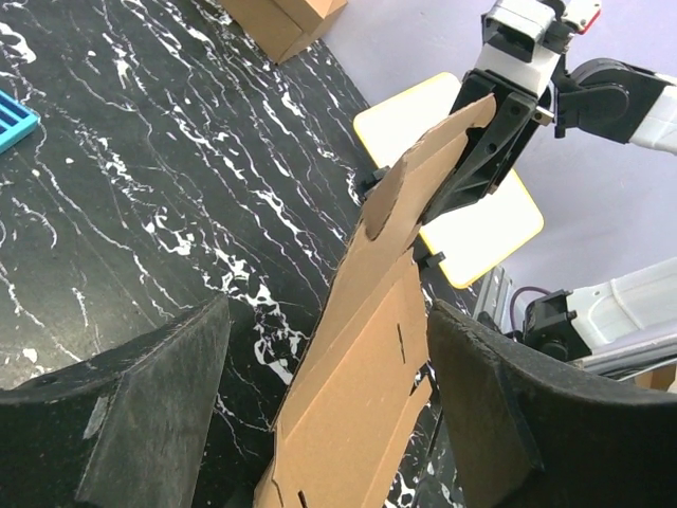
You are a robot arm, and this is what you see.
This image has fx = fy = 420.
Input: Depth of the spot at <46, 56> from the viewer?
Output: 331 millimeters from the camera.
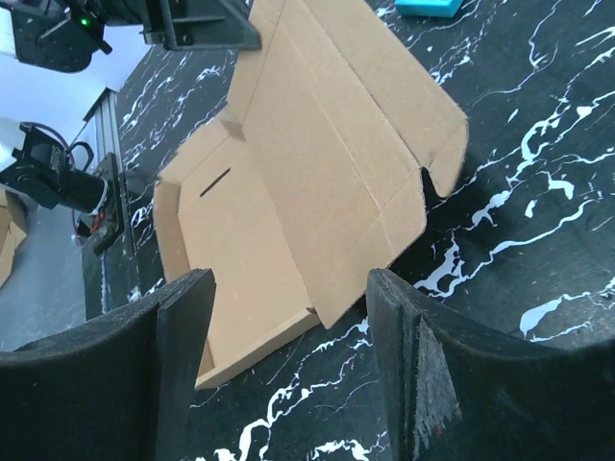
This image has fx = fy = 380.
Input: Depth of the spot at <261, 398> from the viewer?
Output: 305 millimeters from the camera.
